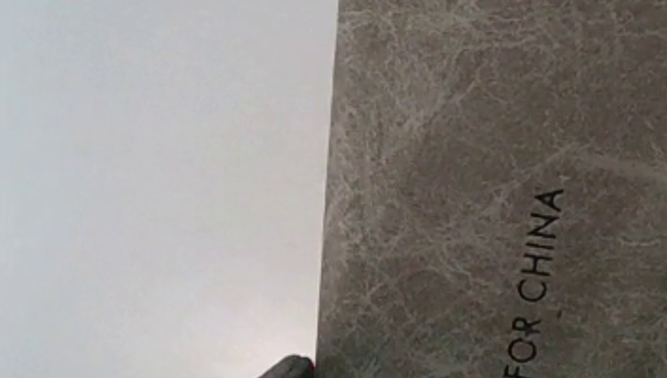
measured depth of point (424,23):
11.9 cm
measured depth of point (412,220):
12.4 cm
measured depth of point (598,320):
11.9 cm
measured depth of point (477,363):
12.5 cm
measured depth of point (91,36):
35.2 cm
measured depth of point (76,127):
35.5 cm
